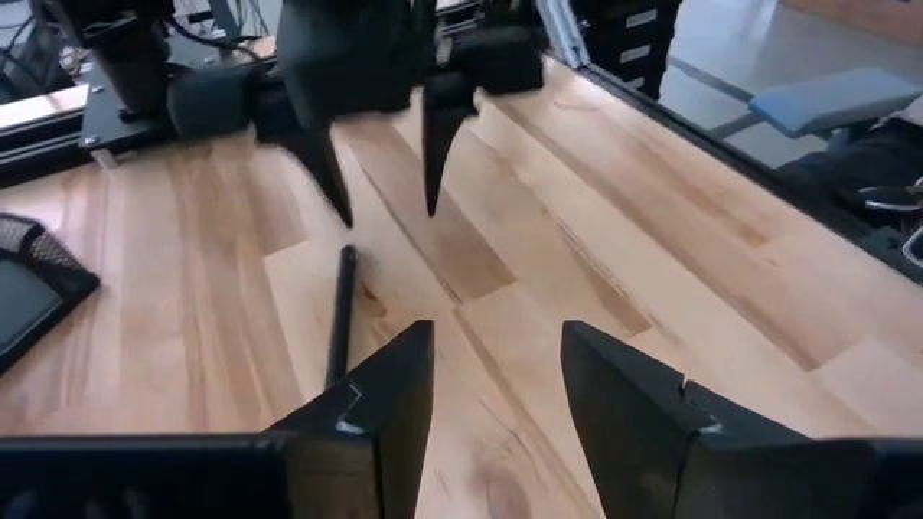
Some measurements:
<question>After going 10 cm forward, am I still short of the organizer at 46,281? Answer yes or no.</question>
<answer>yes</answer>
<question>How far do I shift left or right to line up with the organizer at 46,281? [cm]</question>
<answer>left by 27.4 cm</answer>
